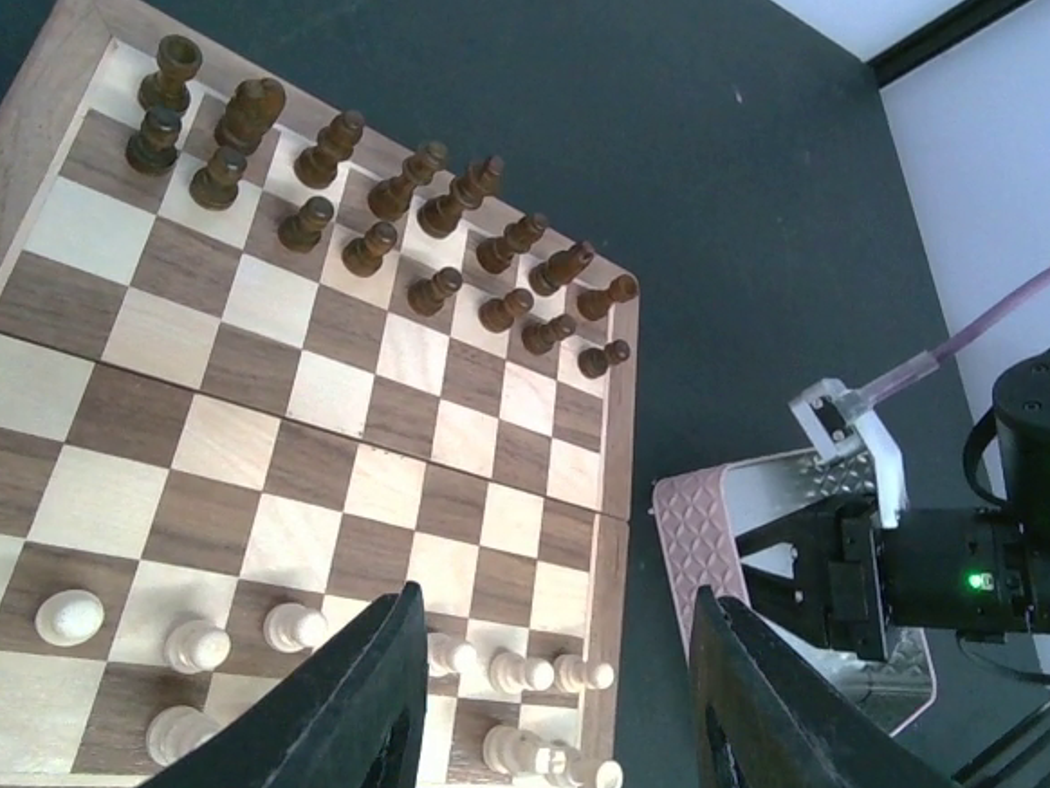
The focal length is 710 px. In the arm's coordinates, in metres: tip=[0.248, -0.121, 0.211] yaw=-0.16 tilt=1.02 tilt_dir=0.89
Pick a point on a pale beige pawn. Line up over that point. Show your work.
Pale beige pawn: at (179, 729)
Spot straight below the gripper: (235, 652)
Error right in the image: about -0.007 m
Error up in the image: about -0.022 m
Image right, in the arm's axes = (cos(yaw), sin(yaw)) = (cos(-0.16), sin(-0.16)) = (0.987, -0.159)
Image up, in the arm's axes = (-sin(yaw), cos(yaw)) = (0.159, 0.987)
Move = error right * image right + error up * image up = -0.007 * (0.987, -0.159) + (-0.022) * (0.159, 0.987) = (-0.010, -0.021) m
New position = tip + move = (0.248, -0.121) + (-0.010, -0.021) = (0.238, -0.142) m
Distance to move = sqrt((-0.010)^2 + (-0.021)^2) = 0.023 m
Lined up before moving (within 0.02 m)? 0.023 >= 0.02, so no
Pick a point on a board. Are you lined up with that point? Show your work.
Board: at (226, 428)
Spot straight below the gripper: (235, 652)
Error right in the image: about -0.009 m
Error up in the image: about 0.074 m
Image right, in the arm's axes = (cos(yaw), sin(yaw)) = (cos(-0.16), sin(-0.16)) = (0.987, -0.159)
Image up, in the arm's axes = (-sin(yaw), cos(yaw)) = (0.159, 0.987)
Move = error right * image right + error up * image up = -0.009 * (0.987, -0.159) + 0.074 * (0.159, 0.987) = (0.003, 0.074) m
New position = tip + move = (0.248, -0.121) + (0.003, 0.074) = (0.251, -0.047) m
Distance to move = sqrt(0.003^2 + 0.074^2) = 0.074 m
Lined up (within 0.02 m)? 0.074 >= 0.02, so no
